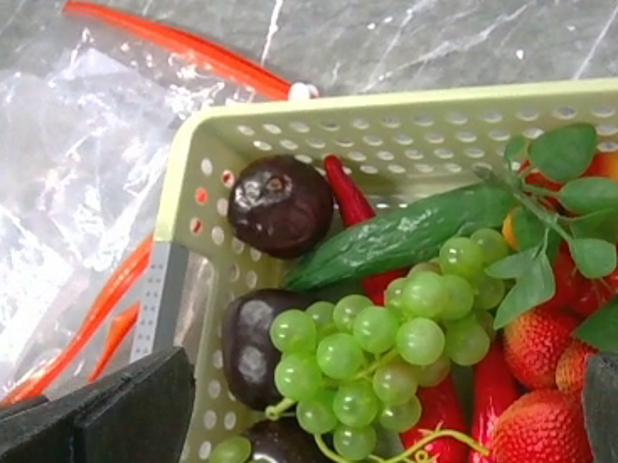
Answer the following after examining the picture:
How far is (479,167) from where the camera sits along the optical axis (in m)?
0.309

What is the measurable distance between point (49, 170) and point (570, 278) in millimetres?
368

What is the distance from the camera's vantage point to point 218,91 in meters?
0.436

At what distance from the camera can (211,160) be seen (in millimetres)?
331

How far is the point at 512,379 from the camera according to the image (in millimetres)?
273

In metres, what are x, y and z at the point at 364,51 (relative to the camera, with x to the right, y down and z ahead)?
(0.033, -0.104, 0.393)

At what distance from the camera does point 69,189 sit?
0.472 meters

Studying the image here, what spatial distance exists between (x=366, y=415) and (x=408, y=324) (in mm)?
44

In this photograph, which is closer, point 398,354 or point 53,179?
point 398,354

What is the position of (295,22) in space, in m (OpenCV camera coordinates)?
(-0.007, -0.128, 0.424)

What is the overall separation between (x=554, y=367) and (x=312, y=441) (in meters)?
0.110

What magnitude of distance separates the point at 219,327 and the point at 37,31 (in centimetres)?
32.3

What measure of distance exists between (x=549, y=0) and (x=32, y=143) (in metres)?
0.359

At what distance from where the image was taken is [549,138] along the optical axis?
252mm

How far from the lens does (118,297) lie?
0.354 metres

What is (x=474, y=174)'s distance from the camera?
319 millimetres

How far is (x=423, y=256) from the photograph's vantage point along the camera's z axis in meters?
0.300

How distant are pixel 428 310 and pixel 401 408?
46mm

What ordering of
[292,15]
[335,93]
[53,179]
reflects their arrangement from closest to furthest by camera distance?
[335,93] < [292,15] < [53,179]

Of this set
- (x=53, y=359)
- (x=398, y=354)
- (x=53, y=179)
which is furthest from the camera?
(x=53, y=179)

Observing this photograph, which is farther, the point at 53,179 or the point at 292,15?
the point at 53,179

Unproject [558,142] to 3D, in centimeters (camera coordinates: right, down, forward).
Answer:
(9.7, -3.5, 25.0)

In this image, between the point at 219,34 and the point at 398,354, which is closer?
the point at 398,354
